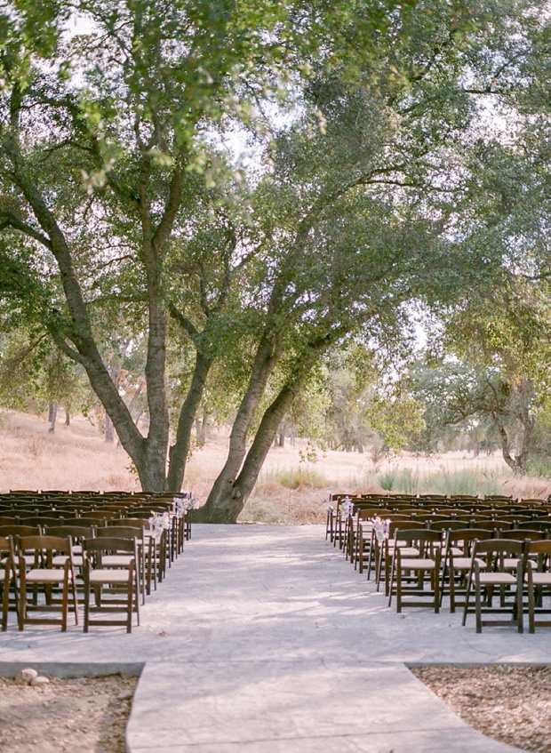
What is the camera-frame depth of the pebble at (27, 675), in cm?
612.9
